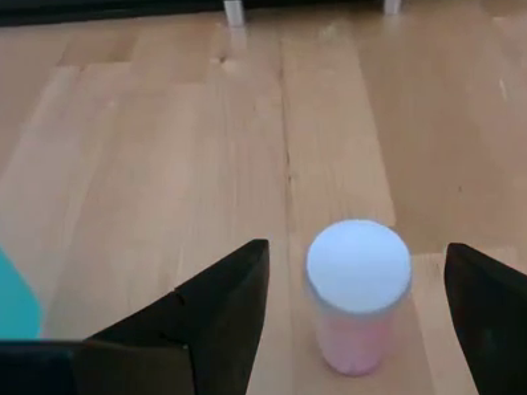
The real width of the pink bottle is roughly 22 millimetres.
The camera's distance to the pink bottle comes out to 113 millimetres.
